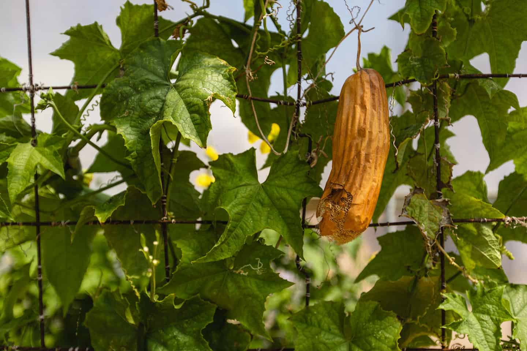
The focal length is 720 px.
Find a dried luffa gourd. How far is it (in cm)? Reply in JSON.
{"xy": [356, 157], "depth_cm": 78.0}
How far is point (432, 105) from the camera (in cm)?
88.2
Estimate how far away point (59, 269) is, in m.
0.942
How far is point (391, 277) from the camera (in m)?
0.936
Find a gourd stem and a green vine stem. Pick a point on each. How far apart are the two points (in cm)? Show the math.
Gourd stem: at (359, 48), depth: about 81.5 cm
Green vine stem: at (84, 136), depth: about 85.7 cm
Difference across the image: about 33.5 cm
Depth difference = 85.7 - 81.5 = 4.2 cm
Distance = sqrt(difference across the image^2 + depth difference^2) = sqrt(33.5^2 + 4.2^2) = 33.8 cm
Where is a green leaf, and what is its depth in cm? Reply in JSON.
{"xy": [164, 104], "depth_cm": 79.4}
